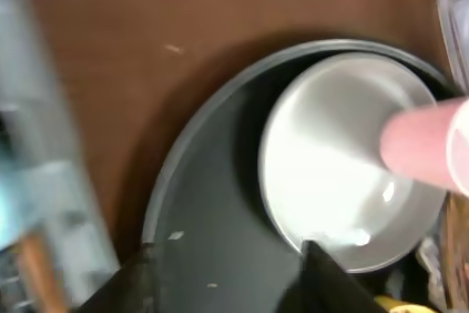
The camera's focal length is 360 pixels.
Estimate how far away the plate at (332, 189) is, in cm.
31.6
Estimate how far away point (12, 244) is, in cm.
24.3
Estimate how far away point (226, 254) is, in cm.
30.2
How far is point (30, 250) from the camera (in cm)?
24.3
